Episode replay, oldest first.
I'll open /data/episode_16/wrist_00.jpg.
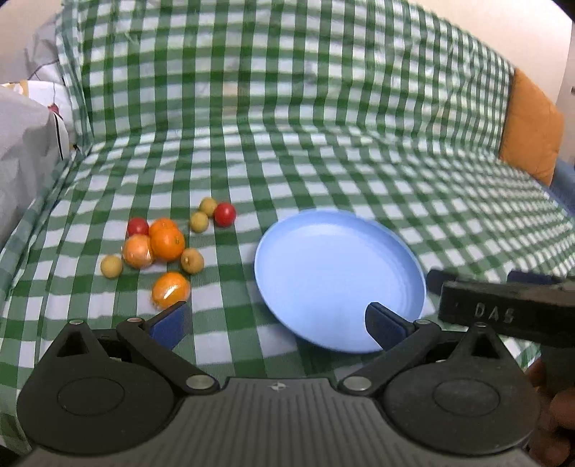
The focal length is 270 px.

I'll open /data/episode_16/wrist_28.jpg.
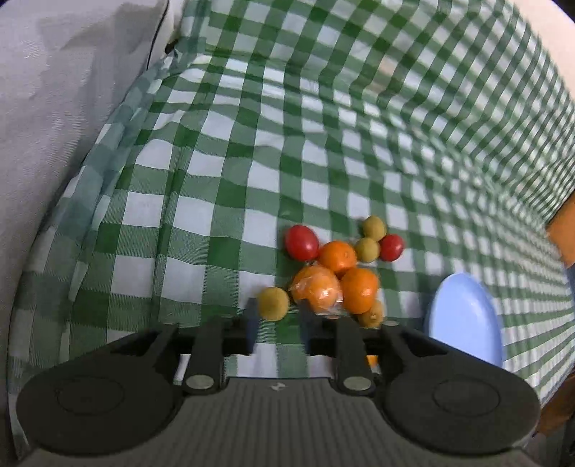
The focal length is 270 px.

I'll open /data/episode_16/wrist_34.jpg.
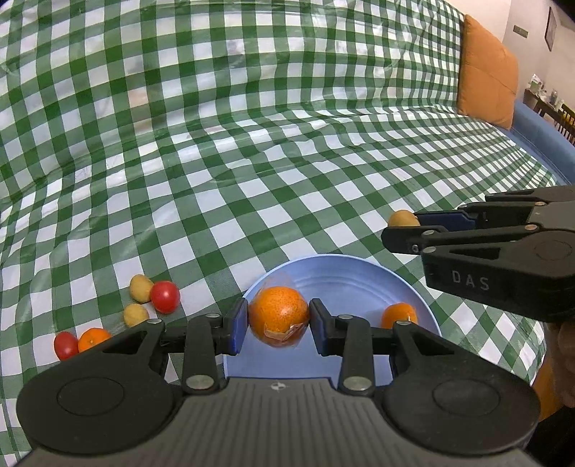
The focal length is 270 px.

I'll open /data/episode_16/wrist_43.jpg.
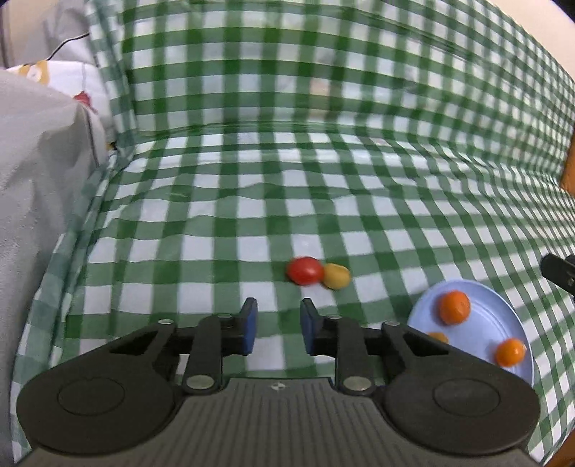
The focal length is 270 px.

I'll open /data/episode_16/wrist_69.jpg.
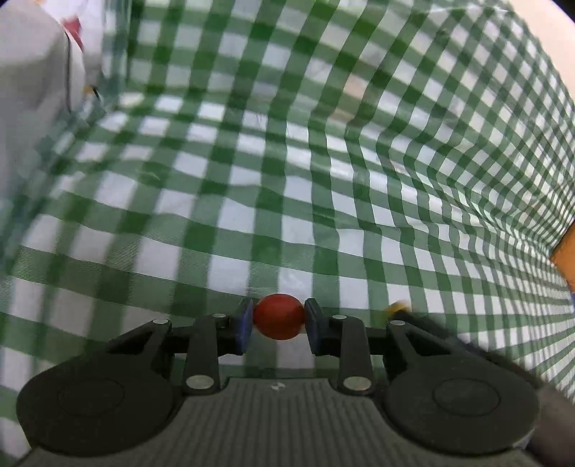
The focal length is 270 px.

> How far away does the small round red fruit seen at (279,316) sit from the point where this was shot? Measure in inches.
5.3
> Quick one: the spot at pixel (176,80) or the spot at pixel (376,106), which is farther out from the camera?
spot at pixel (376,106)
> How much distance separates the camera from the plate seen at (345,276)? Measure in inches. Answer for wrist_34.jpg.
10.5
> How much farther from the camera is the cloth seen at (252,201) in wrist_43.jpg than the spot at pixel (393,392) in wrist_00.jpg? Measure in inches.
10.9
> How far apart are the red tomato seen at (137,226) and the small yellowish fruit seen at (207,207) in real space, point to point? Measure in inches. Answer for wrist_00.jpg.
3.9
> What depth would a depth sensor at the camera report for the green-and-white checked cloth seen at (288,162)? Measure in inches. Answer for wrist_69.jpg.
12.4
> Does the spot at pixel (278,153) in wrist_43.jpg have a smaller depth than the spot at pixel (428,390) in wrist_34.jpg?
no
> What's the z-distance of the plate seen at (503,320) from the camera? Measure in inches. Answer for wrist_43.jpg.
9.2
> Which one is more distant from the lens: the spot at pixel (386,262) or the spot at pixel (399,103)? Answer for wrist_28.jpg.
spot at pixel (399,103)
